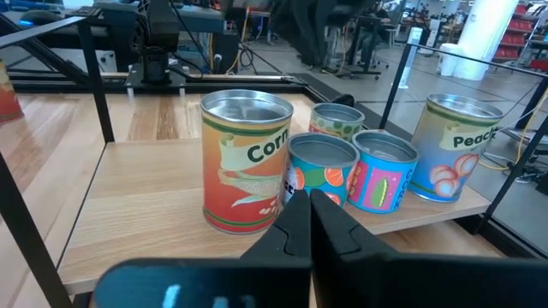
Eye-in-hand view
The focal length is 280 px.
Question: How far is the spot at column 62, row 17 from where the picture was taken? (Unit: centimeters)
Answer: 90.7

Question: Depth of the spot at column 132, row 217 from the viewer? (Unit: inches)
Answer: 9.1

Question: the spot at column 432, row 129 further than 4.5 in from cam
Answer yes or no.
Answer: Yes

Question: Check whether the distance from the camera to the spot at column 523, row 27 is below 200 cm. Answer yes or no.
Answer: No

